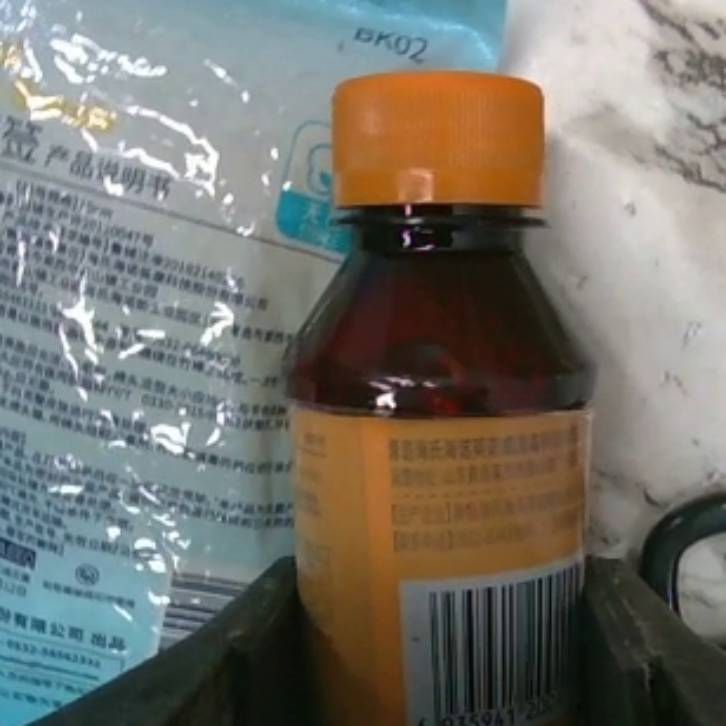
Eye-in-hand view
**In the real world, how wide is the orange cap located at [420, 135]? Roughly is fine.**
about 15 millimeters

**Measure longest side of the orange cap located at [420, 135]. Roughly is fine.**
about 26 millimeters

